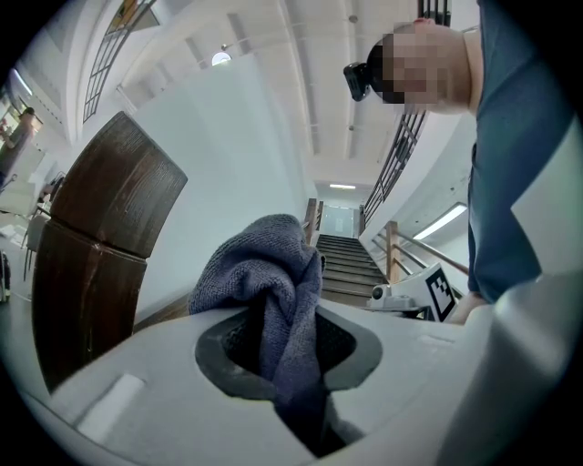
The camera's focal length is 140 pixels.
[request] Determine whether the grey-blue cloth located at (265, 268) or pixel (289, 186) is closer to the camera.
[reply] the grey-blue cloth located at (265, 268)
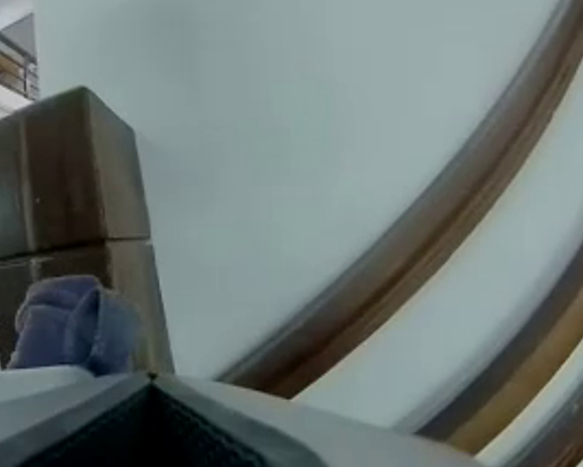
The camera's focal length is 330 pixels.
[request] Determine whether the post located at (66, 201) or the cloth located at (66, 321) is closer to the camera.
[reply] the cloth
